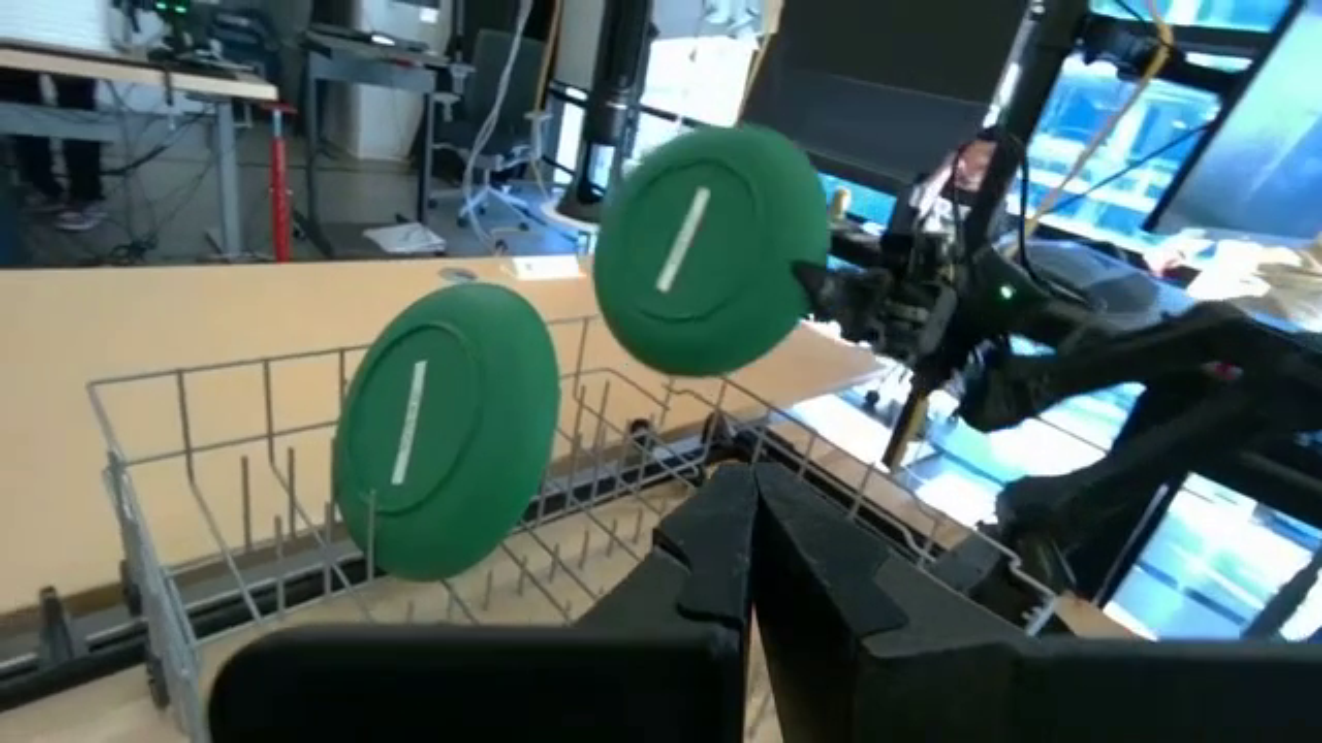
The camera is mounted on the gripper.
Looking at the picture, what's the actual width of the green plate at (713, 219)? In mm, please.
The green plate at (713, 219) measures 223 mm across.
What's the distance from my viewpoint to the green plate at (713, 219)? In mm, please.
The green plate at (713, 219) lies at roughly 597 mm from the camera.
